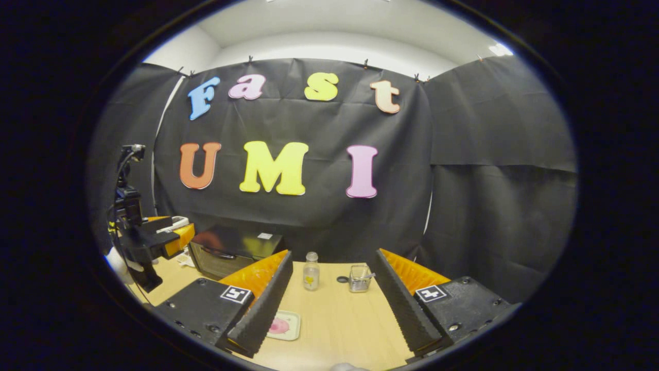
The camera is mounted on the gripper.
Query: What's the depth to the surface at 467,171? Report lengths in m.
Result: approx. 0.585 m
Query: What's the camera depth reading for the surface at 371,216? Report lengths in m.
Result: approx. 0.863 m
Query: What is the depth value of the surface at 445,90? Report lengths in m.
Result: approx. 0.665 m
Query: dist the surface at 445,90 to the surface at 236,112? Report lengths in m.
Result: approx. 1.307 m
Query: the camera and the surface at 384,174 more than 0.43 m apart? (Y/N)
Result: Y
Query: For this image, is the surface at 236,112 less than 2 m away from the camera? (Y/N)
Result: Y
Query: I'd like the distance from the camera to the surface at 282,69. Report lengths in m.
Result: approx. 0.781 m
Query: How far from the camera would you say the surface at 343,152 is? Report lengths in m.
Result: approx. 0.847 m
